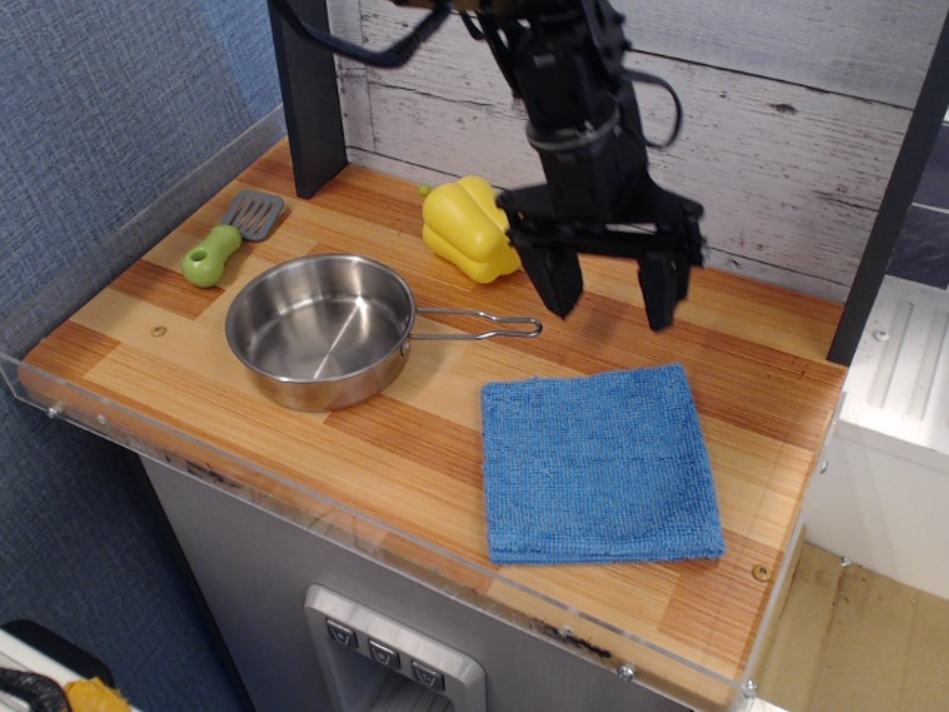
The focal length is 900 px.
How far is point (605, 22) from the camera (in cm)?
35.5
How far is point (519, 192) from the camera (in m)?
0.43
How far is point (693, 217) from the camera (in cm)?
38.4
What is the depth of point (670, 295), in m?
0.41
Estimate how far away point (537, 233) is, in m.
0.43
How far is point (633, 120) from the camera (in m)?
0.40
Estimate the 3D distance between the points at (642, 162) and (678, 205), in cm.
3.6
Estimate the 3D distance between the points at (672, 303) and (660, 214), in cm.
4.6
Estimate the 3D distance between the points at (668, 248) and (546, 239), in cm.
6.3
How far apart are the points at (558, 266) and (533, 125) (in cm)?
9.1
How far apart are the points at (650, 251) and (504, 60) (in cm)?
10.4
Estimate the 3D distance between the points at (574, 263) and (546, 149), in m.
0.10
